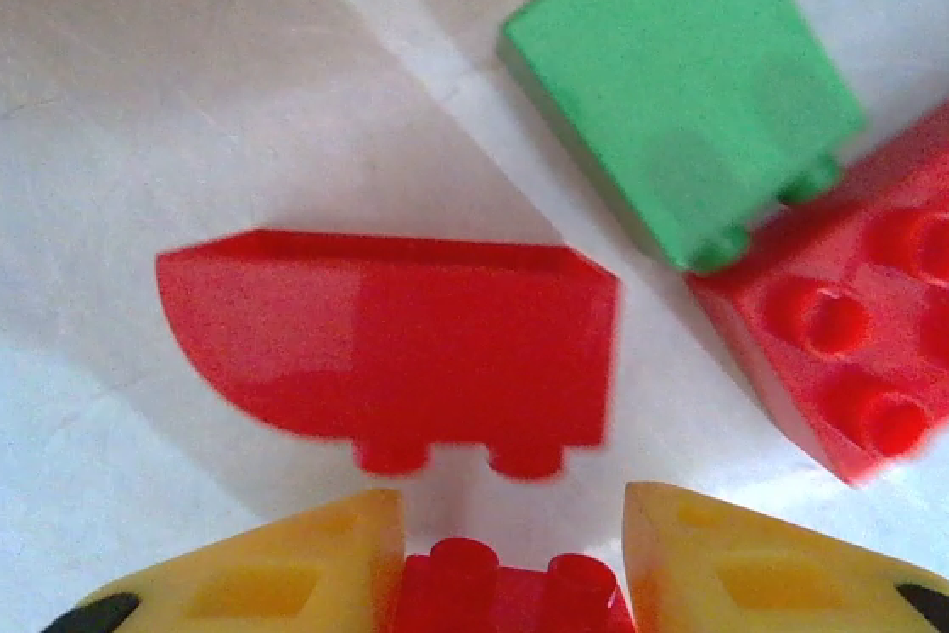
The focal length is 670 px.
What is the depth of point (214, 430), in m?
0.100
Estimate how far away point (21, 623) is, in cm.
10.2
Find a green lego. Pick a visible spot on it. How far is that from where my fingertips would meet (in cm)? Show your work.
Where the fingertips would meet: pixel (512, 520), depth ≈ 9.3 cm
Green lego: pixel (679, 63), depth ≈ 8.2 cm
Forward = object depth - fingertip depth = 8.2 - 9.3 = -1.1 cm
Right of the fingertips ≈ 2.1 cm
Down from the fingertips ≈ -6.1 cm
Distance = √(forward² + right² + down²) = √((-1.1)² + 2.1² + (-6.1)²) = 6.5 cm
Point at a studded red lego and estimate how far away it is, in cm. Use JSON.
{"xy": [898, 319], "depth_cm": 8.4}
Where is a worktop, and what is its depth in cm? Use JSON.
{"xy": [126, 116], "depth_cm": 9.3}
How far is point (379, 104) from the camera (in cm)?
9.5
